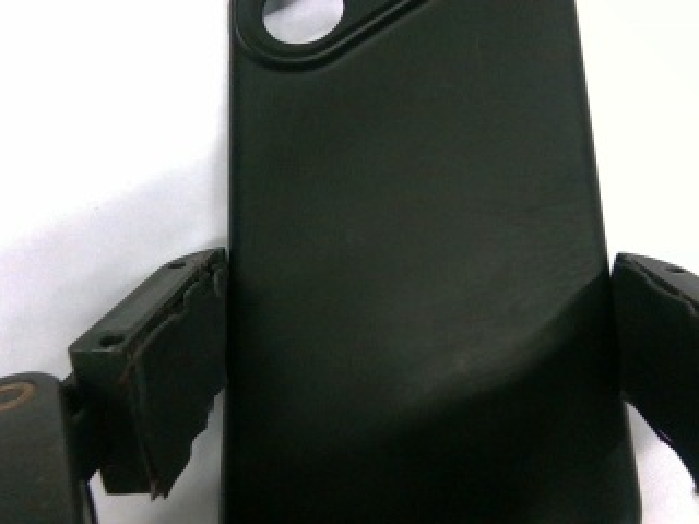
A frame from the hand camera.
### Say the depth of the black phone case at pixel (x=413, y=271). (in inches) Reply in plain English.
The black phone case at pixel (x=413, y=271) is at a depth of 3.3 inches.

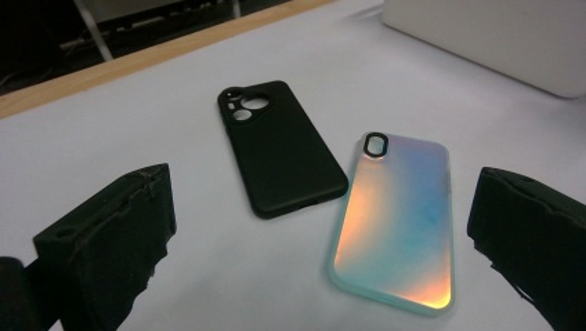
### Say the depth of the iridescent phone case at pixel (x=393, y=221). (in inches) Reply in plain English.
The iridescent phone case at pixel (x=393, y=221) is at a depth of 8.5 inches.

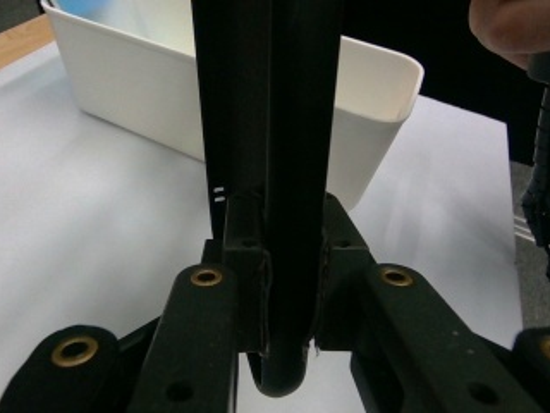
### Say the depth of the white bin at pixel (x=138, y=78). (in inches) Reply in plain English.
The white bin at pixel (x=138, y=78) is at a depth of 10.5 inches.

